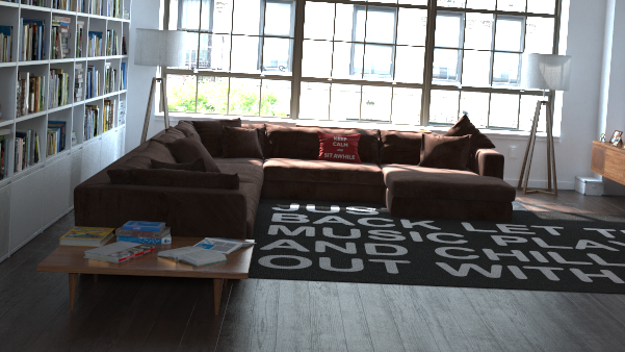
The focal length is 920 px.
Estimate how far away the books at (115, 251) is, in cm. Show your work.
Edge pixels: (84, 256), (154, 248)
Physical size ≈ 39.5 cm
Apparent size = √((154 − 84)² + (256 − 248)²) = 70 px
Depth = focal length × physical size / apparent size = 920 × 39.5 / 70 = 519.1 cm
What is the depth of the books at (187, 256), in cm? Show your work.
Edge pixels: (157, 255), (226, 258)
Physical size ≈ 39.4 cm
Apparent size = √((226 − 157)² + (258 − 255)²) = 69 px
Depth = focal length × physical size / apparent size = 920 × 39.4 / 69 = 525.3 cm
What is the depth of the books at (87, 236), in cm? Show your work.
Edge pixels: (60, 238), (112, 239)
Physical size ≈ 31.2 cm
Apparent size = √((112 − 60)² + (239 − 238)²) = 52 px
Depth = focal length × physical size / apparent size = 920 × 31.2 / 52 = 552.0 cm
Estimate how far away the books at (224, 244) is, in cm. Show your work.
Edge pixels: (198, 242), (252, 245)
Physical size ≈ 33.0 cm
Apparent size = √((252 − 198)² + (245 − 242)²) = 54 px
Depth = focal length × physical size / apparent size = 920 × 33.0 / 54 = 562.2 cm
